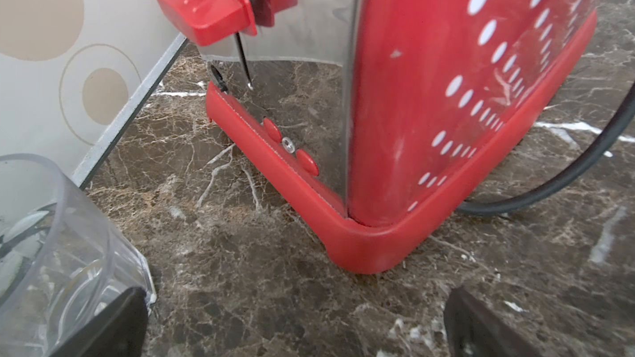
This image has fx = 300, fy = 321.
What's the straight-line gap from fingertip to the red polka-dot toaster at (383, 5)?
8.5 cm

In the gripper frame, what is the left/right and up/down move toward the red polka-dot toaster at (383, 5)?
2.0 cm to the right, 8.2 cm up

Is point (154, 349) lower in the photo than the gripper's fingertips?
yes

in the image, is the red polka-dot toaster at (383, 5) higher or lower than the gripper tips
higher

